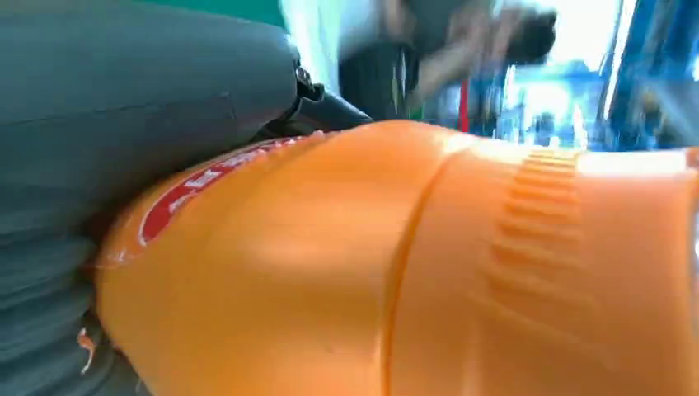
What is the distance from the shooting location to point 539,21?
3.130ft

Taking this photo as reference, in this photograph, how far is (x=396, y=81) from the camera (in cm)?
90.2

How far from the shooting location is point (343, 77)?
2.730 ft

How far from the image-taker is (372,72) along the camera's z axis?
2.663 feet
